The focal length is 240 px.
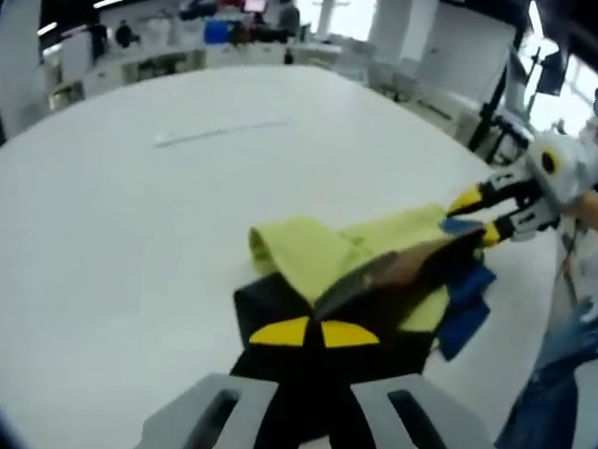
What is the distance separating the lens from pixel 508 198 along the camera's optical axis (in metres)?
0.20

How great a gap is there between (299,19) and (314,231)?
460.0cm

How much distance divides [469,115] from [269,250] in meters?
2.16

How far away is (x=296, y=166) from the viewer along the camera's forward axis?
33.3 centimetres

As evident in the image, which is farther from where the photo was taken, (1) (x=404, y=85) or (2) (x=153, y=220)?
(1) (x=404, y=85)

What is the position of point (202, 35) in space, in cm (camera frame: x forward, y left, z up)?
(155.0, 92.6, 173.0)

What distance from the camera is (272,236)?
19.1 centimetres

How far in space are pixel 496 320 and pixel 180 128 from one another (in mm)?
570

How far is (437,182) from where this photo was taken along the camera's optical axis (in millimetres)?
370

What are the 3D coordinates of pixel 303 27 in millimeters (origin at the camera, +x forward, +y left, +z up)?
(2602, -19, 2864)

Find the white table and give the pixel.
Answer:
(90, 225)

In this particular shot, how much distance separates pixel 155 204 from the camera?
246 millimetres

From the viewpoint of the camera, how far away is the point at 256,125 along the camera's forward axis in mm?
412

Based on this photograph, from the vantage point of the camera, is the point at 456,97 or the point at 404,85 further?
the point at 404,85

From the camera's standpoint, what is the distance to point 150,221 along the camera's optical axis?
22.8 cm

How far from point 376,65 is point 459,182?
3.35 metres

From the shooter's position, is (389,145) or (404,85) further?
(404,85)

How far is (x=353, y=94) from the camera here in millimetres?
680
